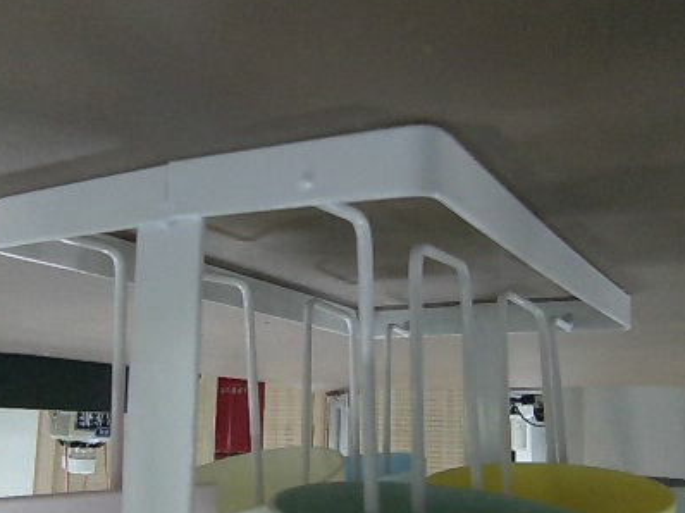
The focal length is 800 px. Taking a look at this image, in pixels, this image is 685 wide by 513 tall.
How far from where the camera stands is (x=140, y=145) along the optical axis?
0.550 feet

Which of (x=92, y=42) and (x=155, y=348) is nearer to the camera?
(x=92, y=42)

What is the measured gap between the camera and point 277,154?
0.162 m

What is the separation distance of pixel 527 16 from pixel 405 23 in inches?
0.67

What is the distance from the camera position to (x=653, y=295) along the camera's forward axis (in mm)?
342

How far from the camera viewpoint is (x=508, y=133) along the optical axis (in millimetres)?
157

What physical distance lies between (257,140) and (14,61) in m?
0.050

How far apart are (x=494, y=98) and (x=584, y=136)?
27 millimetres

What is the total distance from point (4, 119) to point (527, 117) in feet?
0.329

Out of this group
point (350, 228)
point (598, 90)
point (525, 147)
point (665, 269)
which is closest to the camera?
point (598, 90)

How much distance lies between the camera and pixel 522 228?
20.2 centimetres

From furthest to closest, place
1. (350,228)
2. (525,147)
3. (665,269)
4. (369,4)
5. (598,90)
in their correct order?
(665,269), (350,228), (525,147), (598,90), (369,4)

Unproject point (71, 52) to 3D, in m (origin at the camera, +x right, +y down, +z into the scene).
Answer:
(-0.043, -0.033, 0.128)

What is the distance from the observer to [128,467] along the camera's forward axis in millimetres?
173

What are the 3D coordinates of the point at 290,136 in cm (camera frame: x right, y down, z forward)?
(-1.1, -2.4, 16.1)

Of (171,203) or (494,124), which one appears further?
(171,203)

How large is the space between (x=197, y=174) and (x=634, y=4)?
0.095 metres

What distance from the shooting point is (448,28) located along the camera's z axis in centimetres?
11.9

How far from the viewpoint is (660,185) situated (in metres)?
0.187

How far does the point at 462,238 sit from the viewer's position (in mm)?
243

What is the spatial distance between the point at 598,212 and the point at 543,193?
0.024 m

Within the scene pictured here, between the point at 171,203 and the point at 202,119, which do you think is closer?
the point at 202,119

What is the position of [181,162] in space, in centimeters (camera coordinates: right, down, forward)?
(-3.5, -2.1, 17.5)
